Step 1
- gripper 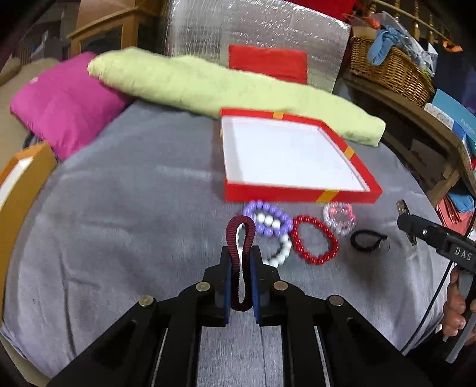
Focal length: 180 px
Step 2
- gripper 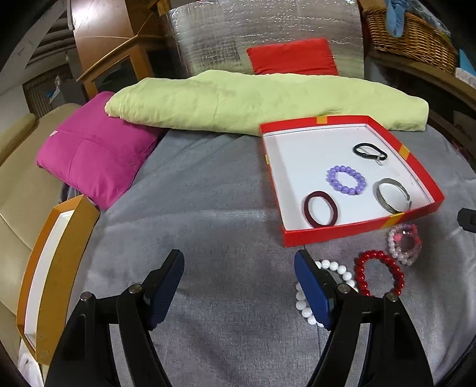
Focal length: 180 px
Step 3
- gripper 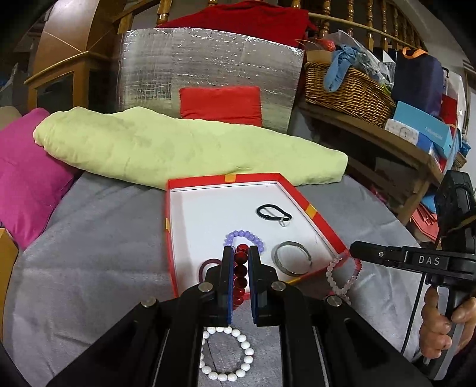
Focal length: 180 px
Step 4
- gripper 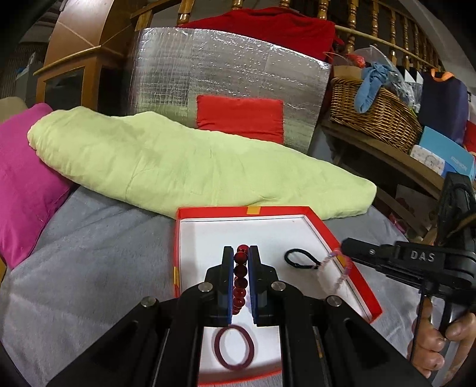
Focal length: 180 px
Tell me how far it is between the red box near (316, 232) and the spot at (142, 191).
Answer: 33.0 centimeters
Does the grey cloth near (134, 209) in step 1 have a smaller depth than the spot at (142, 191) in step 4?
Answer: yep
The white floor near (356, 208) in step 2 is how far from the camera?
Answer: 19.6 centimeters
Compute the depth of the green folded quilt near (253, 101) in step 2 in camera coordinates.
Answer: 34.0 centimeters
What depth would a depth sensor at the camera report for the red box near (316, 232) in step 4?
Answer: 34.1 centimeters
